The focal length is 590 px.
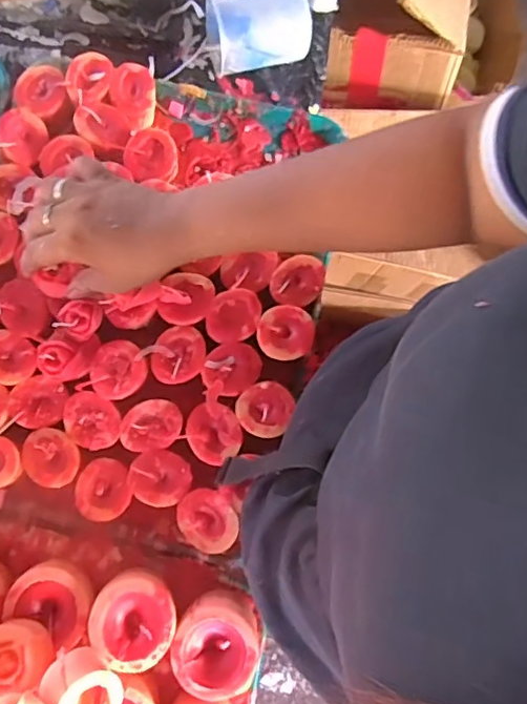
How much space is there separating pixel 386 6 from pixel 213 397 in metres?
1.07

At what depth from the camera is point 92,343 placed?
1.669 ft

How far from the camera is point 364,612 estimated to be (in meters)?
0.23

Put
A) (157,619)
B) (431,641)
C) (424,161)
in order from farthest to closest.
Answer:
(157,619) → (424,161) → (431,641)

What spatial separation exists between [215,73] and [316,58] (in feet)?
0.36

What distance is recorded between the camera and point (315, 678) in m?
0.41

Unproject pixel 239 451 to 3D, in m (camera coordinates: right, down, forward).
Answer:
(-0.024, 0.085, 0.510)

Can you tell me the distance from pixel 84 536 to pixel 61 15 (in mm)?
542

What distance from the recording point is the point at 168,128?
606 millimetres

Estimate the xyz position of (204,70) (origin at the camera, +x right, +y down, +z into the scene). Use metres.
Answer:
(-0.067, -0.300, 0.619)

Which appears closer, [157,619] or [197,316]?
[157,619]

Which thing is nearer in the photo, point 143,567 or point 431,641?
point 431,641

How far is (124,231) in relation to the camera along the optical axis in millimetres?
406

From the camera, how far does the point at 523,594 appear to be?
18.9 centimetres

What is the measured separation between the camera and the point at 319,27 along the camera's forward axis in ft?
2.08

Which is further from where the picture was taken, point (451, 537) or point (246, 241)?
point (246, 241)

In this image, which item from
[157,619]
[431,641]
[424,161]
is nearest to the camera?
[431,641]

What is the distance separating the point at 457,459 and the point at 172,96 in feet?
1.69

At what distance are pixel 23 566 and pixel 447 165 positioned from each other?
18.33 inches

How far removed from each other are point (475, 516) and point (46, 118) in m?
0.52

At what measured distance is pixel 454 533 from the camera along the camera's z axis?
210 millimetres

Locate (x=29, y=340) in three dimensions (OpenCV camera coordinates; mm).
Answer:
(-211, -10, 510)

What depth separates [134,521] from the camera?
529 mm
